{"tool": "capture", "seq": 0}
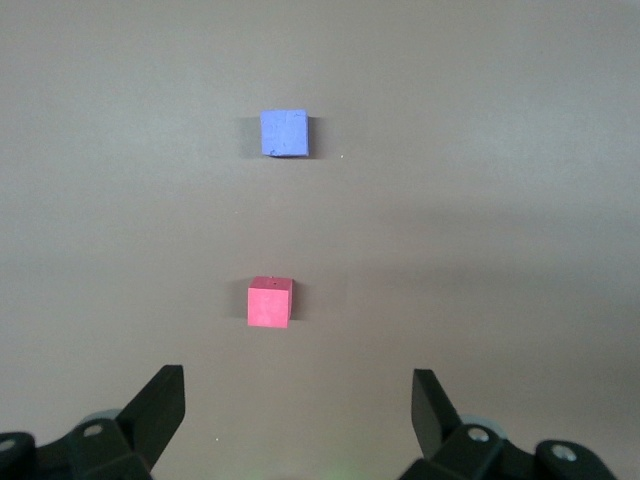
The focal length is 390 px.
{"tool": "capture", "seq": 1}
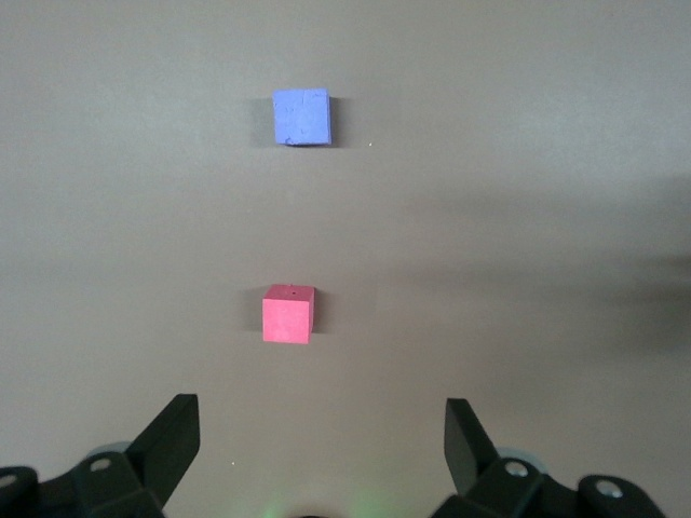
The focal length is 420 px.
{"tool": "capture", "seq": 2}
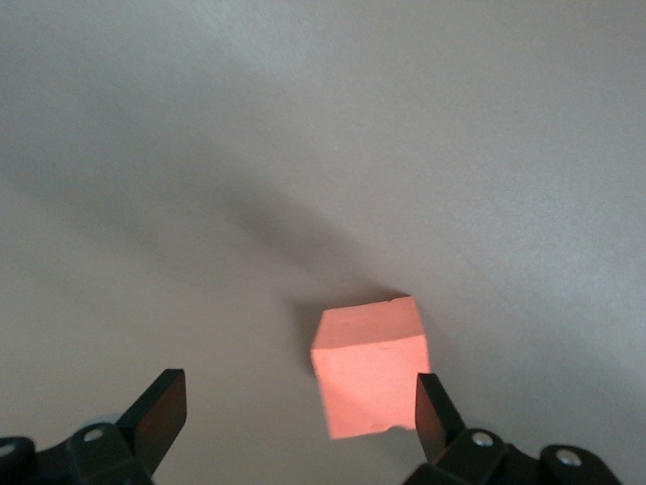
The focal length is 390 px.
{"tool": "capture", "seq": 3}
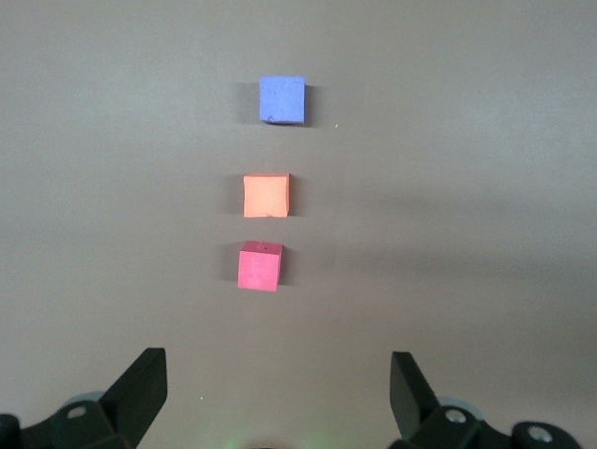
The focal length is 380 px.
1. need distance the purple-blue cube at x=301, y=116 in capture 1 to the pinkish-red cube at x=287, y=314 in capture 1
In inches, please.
About 10 in, straight-line.
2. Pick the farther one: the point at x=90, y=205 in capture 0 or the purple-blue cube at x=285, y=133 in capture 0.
The point at x=90, y=205 in capture 0, it's more distant.
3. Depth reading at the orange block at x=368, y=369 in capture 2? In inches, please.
I'd estimate 9 in.
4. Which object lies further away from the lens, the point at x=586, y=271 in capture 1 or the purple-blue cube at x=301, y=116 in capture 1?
The point at x=586, y=271 in capture 1.
